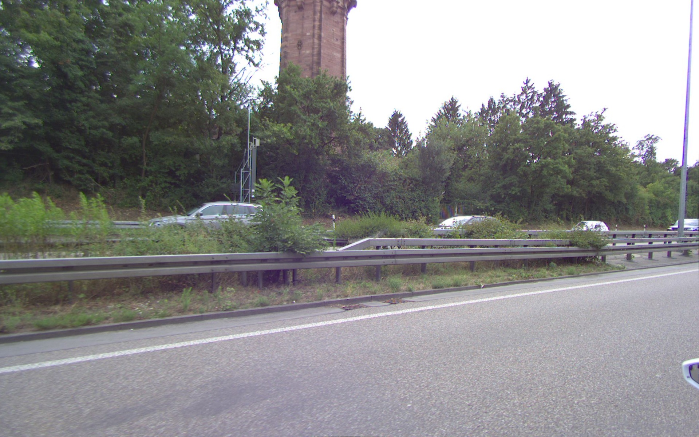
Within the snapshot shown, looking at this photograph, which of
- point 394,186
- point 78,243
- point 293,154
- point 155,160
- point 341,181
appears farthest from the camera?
point 394,186

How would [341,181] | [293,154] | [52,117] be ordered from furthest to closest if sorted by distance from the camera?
[341,181] > [293,154] > [52,117]

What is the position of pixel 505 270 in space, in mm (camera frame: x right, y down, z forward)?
(4135, 1268, 9637)

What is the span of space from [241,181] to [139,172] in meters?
5.88

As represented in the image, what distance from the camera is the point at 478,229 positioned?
11.2 meters

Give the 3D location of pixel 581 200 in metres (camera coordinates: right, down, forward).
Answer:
(29.34, -2.48, 45.85)

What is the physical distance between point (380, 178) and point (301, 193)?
732 centimetres

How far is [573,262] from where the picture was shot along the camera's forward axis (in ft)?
38.7

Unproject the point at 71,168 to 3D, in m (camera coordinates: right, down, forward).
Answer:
(-15.65, -2.82, 19.96)

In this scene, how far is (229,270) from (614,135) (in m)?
57.4

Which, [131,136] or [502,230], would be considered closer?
[502,230]

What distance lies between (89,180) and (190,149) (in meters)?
6.00

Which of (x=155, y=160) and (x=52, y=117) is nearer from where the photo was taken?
(x=52, y=117)

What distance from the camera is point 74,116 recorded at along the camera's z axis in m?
18.8

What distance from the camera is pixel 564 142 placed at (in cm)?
4367

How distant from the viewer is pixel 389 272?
320 inches

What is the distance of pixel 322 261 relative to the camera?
6.87 m

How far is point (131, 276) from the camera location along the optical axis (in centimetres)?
586

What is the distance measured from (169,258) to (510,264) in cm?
892

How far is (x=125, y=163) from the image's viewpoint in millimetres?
22006

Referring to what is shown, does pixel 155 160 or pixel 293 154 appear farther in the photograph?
pixel 293 154

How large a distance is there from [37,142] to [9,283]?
60.8 feet

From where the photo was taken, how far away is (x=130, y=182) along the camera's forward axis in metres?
21.8
